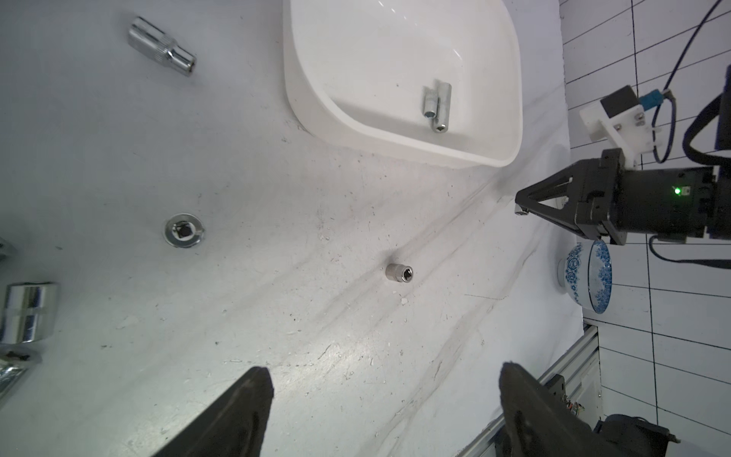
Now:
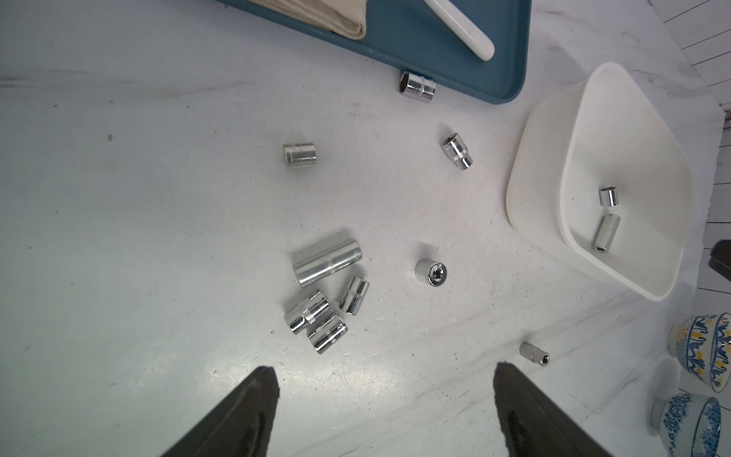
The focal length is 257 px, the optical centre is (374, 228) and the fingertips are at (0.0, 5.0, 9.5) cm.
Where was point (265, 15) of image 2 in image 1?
out of view
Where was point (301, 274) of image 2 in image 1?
out of view
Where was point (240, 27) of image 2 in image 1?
out of view
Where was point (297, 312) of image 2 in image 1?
out of view
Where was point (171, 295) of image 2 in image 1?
out of view
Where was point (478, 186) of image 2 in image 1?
[239, 95]
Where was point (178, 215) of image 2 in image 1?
out of view
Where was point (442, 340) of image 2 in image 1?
[262, 307]
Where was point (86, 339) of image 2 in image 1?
out of view
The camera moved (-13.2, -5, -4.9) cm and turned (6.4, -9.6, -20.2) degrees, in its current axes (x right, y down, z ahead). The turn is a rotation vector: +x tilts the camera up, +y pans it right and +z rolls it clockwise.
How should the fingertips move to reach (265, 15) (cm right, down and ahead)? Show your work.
Same point in image 1: out of view, so can't triangulate
Estimated depth ≈ 15.8 cm
Right of the camera ≈ -6.7 cm
Down from the camera ≈ -12.3 cm
From the fingertips = (right, down, depth) − fingertips = (-6.7, -12.3, 15.8) − (0.0, 5.0, 9.5) = (-6.7, -17.3, 6.3) cm
Would closing now pinch that exact spot? no
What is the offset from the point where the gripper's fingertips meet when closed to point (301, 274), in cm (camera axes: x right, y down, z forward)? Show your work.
Same point in image 1: out of view, so can't triangulate
Estimated depth ≈ 17.6 cm
Right of the camera ≈ -5.0 cm
Down from the camera ≈ 3.0 cm
From the fingertips = (right, down, depth) − fingertips = (-5.0, 3.0, 17.6) − (0.0, 5.0, 9.5) = (-5.0, -2.0, 8.1) cm
Would closing now pinch that exact spot? no
